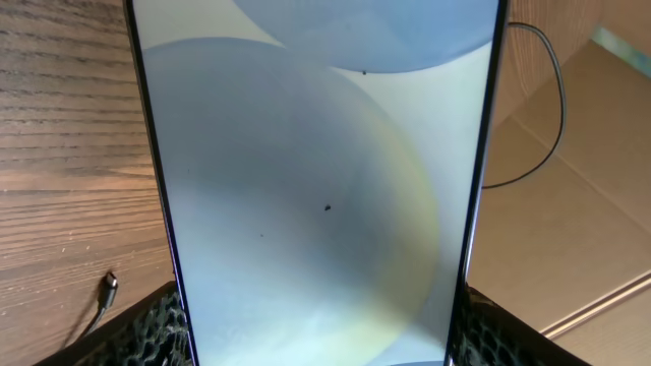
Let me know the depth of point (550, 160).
76.1 centimeters.
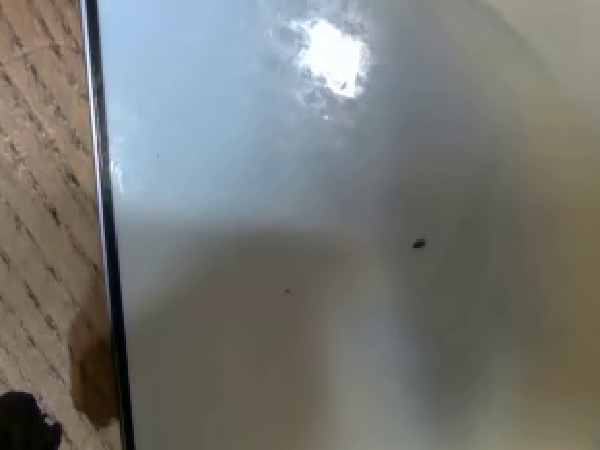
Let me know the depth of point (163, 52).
7.9 centimeters.
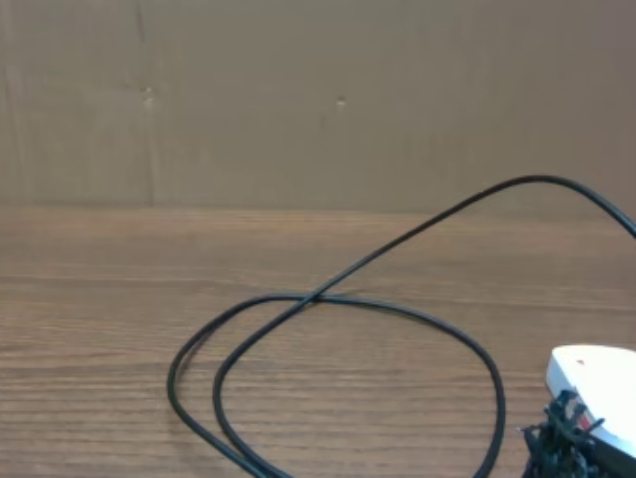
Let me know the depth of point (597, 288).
51.9 centimeters.
